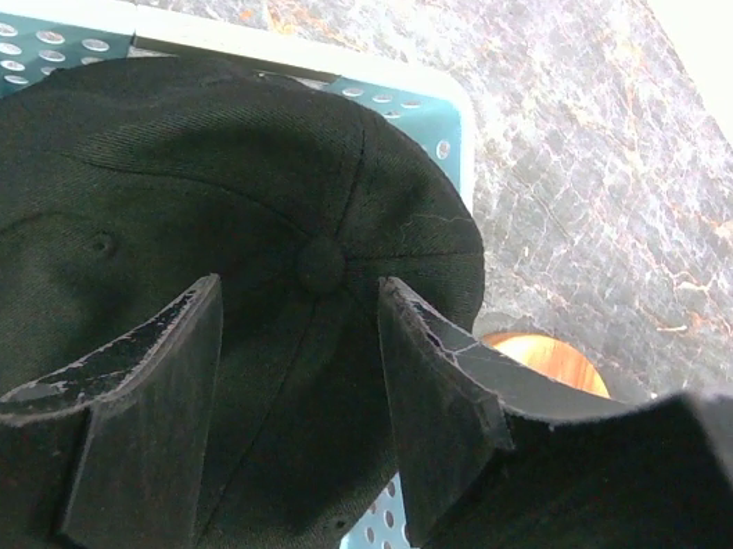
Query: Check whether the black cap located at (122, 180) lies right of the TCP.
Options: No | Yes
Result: No
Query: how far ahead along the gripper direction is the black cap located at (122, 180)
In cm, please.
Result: 1.9 centimeters
